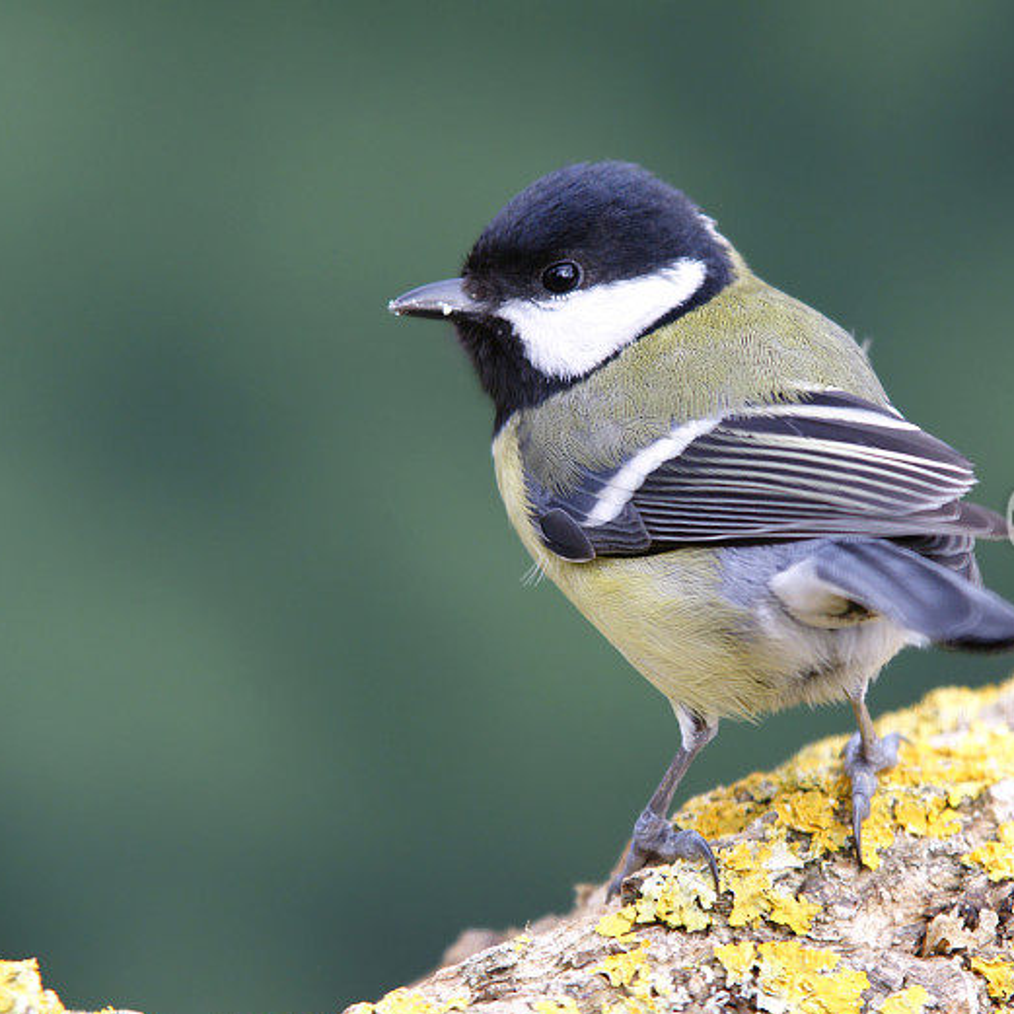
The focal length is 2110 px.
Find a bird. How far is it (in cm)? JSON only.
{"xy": [711, 471], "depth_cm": 26.5}
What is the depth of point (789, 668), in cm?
26.4
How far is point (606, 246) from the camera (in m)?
0.287
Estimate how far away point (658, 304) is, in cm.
29.0
